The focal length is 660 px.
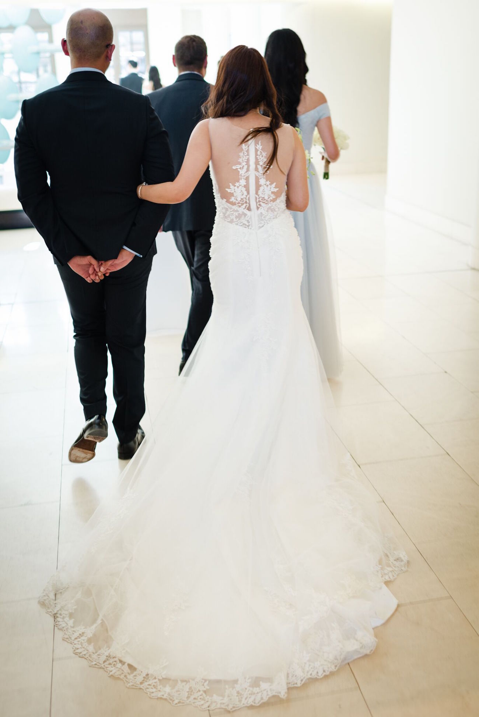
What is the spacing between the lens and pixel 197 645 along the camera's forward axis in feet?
5.99

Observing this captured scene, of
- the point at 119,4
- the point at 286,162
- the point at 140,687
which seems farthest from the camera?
the point at 119,4

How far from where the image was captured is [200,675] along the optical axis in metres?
1.77

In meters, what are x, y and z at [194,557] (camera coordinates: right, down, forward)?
(-0.14, 0.61, 2.03)

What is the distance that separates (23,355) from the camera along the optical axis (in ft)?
14.1

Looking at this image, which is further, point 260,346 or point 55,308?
point 55,308

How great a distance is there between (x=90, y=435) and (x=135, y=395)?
0.26m

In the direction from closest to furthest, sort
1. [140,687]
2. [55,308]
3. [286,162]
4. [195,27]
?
[140,687], [286,162], [55,308], [195,27]

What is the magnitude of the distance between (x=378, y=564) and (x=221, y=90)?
5.48ft

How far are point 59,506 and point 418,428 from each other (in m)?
1.69

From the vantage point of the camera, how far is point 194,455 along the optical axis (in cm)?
226

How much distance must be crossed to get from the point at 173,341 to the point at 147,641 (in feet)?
8.83

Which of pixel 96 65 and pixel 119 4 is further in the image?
pixel 119 4

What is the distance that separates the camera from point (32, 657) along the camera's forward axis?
1918 millimetres

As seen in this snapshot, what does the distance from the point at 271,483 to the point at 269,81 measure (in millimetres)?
1355

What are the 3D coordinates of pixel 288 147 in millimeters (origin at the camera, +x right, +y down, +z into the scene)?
(171, -743, 2332)

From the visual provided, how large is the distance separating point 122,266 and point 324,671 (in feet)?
5.35

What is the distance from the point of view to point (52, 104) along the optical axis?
2363 millimetres

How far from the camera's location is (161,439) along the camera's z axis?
2.38 metres

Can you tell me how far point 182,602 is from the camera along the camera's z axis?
194cm

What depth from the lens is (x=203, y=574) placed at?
6.55ft

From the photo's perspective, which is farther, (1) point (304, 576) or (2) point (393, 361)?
(2) point (393, 361)

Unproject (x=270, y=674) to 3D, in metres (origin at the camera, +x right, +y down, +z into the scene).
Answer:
(0.08, 0.84, 1.77)
